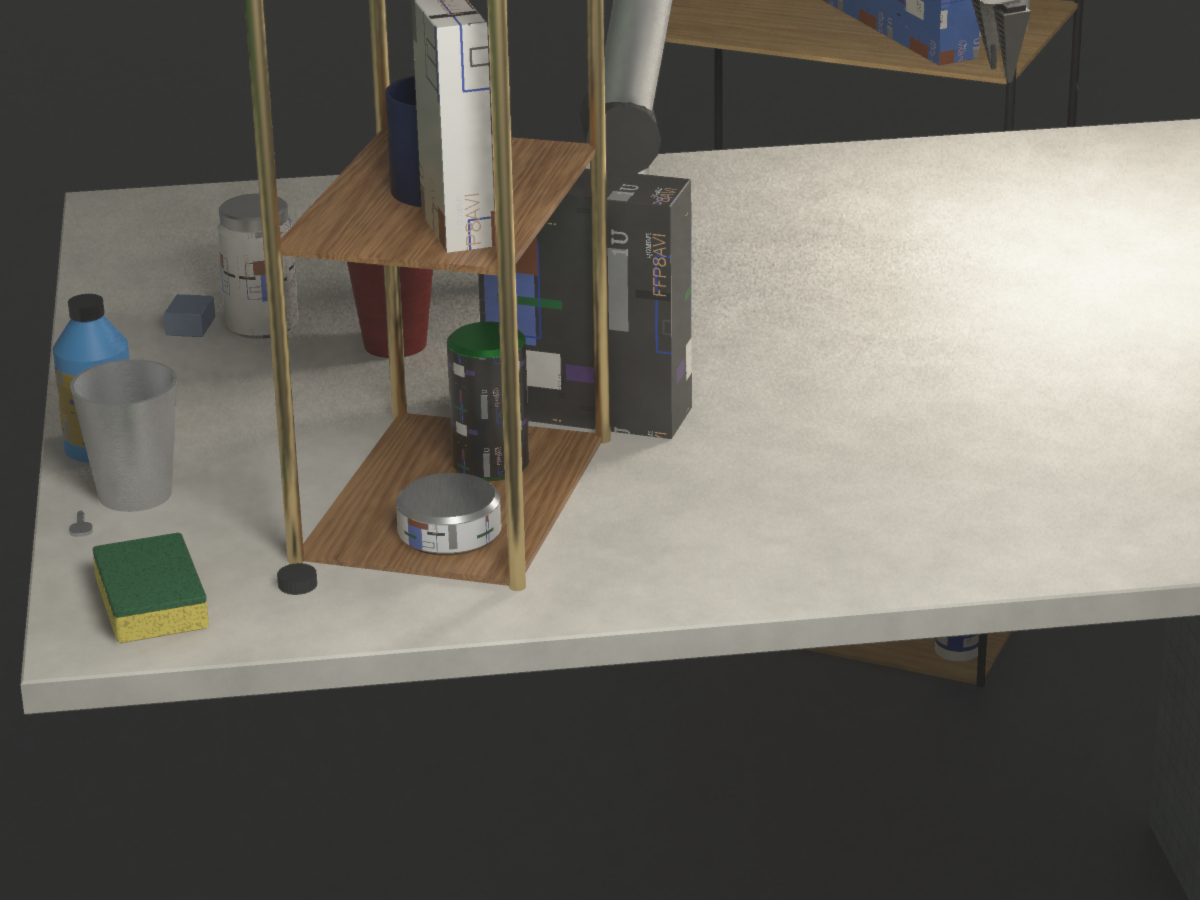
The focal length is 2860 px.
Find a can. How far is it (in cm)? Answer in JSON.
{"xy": [448, 514], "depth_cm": 229.9}
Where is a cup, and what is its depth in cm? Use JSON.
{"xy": [128, 430], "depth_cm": 235.3}
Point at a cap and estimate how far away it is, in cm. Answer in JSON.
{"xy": [297, 579], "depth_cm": 226.8}
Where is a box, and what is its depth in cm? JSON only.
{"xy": [454, 123], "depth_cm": 213.2}
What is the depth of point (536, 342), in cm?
249.7
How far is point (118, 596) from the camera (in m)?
2.214
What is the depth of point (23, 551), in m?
4.298
